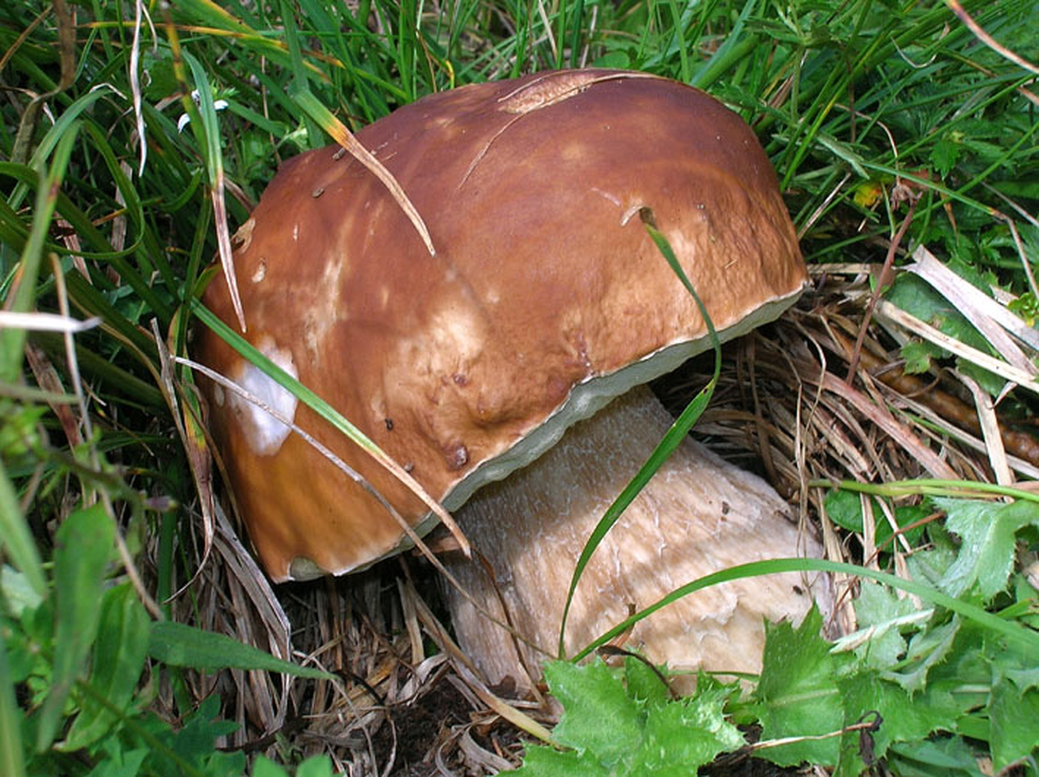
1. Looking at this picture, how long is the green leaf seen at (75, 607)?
About 4.4 cm.
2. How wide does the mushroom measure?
About 14.4 cm.
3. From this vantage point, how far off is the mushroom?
About 25.0 cm.
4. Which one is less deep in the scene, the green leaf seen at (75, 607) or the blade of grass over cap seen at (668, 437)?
The green leaf.
